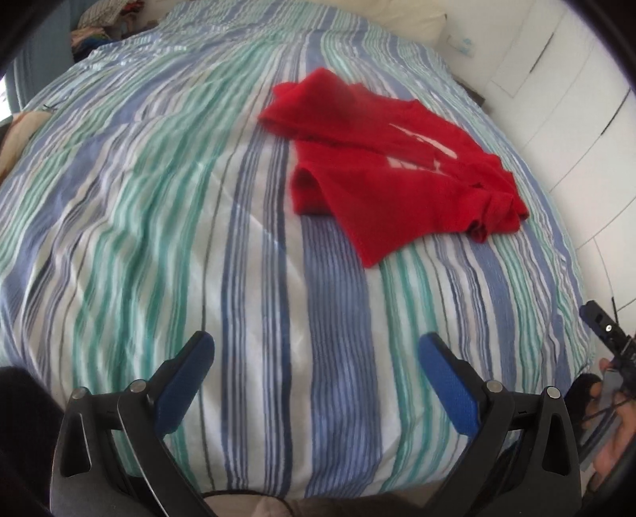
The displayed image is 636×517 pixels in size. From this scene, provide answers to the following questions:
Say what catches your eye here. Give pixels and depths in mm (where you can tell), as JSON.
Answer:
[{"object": "small red shirt", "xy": [381, 167]}, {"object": "striped bed cover", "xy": [223, 222], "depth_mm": 185}]

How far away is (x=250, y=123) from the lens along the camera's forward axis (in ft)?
0.86

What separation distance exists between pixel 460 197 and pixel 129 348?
357 millimetres

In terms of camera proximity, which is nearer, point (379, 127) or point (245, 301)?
point (245, 301)

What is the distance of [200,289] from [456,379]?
0.16 metres

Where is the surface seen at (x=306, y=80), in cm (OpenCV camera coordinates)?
(-1.1, -23.1, 24.7)

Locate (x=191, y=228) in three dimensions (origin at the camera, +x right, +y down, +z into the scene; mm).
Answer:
(-98, -28, 176)

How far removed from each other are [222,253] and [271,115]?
0.18 meters

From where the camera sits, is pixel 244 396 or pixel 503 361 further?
pixel 503 361

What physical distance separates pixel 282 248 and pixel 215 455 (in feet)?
0.52

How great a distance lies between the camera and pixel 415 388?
158 millimetres

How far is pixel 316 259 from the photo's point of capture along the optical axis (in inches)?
7.53

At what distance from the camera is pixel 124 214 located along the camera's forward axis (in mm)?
167

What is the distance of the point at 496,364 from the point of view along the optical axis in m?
0.18

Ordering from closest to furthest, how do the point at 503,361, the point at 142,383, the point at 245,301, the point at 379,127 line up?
the point at 142,383
the point at 245,301
the point at 503,361
the point at 379,127

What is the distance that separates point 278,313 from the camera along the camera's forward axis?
6.39 inches

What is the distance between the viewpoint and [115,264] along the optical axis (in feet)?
0.47

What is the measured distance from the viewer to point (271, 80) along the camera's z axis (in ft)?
1.12
